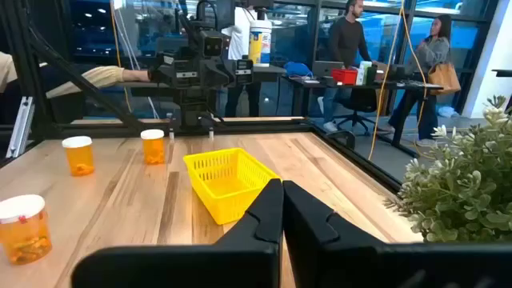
(1) Side of the plant with respect to the end effector: left or right? Reply in plain English.
Solution: It's right for the plant.
(2) Side of the basket located at (230, 177) with respect to the end effector: left or right? Reply in plain English.
Solution: It's left for the basket located at (230, 177).
(3) How big a vertical shift, in the gripper's frame, aims the gripper at the plant? Reply in plain English.
Solution: Approximately 1.6in down.
(4) What depth would a depth sensor at the camera report for the basket located at (230, 177)? Reply in plain English.
Solution: It's about 19.7in away.
